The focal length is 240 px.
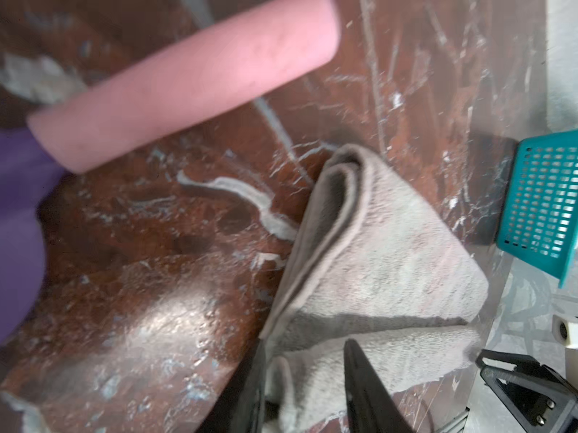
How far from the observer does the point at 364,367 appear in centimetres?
7.6

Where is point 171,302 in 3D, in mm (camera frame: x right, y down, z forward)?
(-51, 35, 111)

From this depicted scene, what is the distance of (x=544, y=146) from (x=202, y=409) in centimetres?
57.3

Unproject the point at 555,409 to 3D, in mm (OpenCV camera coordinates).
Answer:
(299, 202, 252)

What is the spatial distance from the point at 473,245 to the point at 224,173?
427 millimetres

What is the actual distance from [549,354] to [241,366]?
2.893ft

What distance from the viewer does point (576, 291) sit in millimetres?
567

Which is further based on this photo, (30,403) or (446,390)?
(446,390)

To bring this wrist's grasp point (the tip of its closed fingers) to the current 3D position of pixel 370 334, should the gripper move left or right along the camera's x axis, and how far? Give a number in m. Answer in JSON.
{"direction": "right", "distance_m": 0.052}

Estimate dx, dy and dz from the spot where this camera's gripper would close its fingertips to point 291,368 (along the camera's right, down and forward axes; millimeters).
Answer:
(-4, 20, 28)

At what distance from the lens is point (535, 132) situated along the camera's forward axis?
49.4 cm

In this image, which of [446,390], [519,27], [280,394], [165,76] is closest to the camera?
[165,76]

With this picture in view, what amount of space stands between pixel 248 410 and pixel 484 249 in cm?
51.0

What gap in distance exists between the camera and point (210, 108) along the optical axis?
0.09 meters

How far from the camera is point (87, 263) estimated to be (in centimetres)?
9.1

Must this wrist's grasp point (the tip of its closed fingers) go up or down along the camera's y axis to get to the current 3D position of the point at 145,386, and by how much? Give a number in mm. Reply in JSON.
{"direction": "down", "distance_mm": 19}

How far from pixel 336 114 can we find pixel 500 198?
458 millimetres

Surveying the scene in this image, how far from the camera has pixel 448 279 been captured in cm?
23.7

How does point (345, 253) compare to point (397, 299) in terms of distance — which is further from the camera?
point (397, 299)

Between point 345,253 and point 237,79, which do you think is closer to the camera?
point 237,79

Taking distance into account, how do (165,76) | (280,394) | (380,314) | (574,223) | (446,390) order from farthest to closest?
(446,390), (574,223), (380,314), (280,394), (165,76)

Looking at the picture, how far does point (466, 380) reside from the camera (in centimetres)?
55.3

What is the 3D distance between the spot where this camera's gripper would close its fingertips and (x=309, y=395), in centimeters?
3.9

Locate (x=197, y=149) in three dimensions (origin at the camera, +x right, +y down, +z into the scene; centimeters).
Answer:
(-3.8, -2.6, 10.4)

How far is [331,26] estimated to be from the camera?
0.09 metres

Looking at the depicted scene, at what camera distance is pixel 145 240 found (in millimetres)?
100

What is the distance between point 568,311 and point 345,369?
0.86 metres
